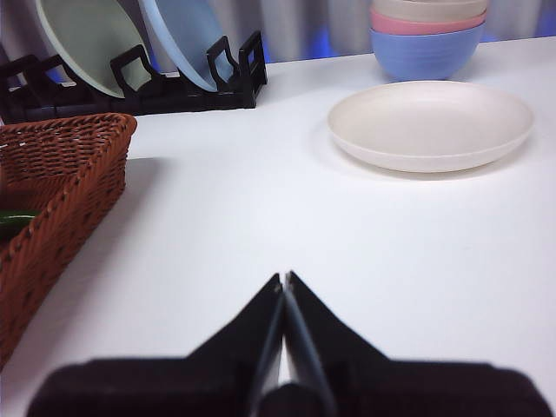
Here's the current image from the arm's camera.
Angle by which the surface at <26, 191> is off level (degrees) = 0
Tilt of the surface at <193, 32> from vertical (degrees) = 19
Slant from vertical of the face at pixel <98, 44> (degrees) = 23
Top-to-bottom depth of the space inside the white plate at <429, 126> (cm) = 2.3
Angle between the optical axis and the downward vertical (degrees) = 56
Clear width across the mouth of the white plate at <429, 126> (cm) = 19.2
